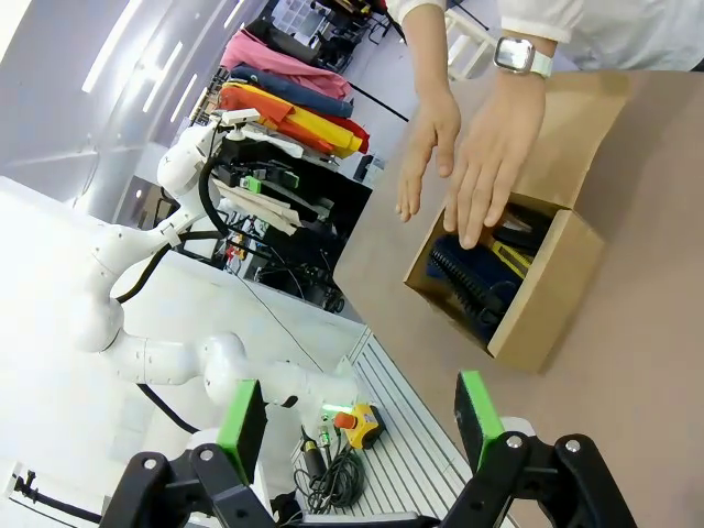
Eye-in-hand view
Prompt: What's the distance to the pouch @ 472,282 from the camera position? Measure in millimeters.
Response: It's 455 millimeters away.

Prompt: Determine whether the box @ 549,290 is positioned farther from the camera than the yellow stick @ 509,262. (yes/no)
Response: No

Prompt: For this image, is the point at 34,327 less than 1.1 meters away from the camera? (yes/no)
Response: No

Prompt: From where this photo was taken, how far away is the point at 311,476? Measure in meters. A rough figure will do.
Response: The camera is 0.98 meters from the point at 311,476.

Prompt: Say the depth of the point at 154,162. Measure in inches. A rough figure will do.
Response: Approximately 224 inches.

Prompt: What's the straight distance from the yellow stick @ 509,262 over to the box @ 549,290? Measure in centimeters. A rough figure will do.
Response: They're about 14 centimeters apart.

